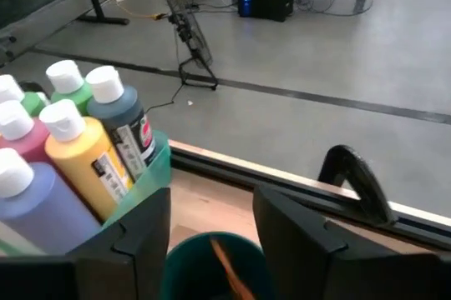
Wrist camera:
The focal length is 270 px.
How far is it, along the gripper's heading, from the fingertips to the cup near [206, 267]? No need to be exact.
7 centimeters
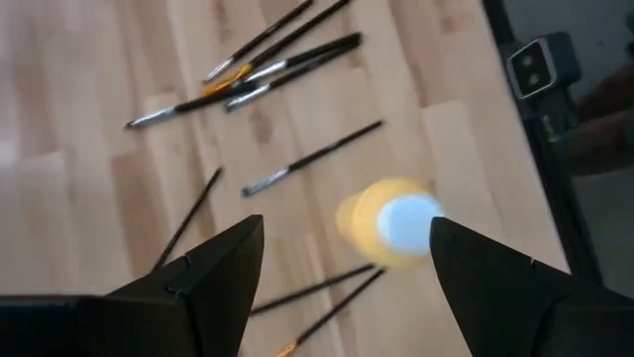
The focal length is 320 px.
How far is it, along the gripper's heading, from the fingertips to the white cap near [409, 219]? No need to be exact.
4 centimeters
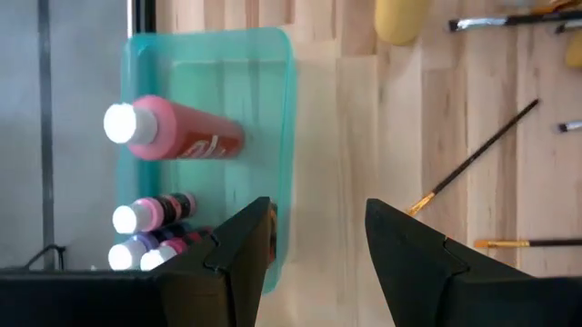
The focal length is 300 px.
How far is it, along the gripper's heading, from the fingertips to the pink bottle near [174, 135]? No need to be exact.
12 centimeters
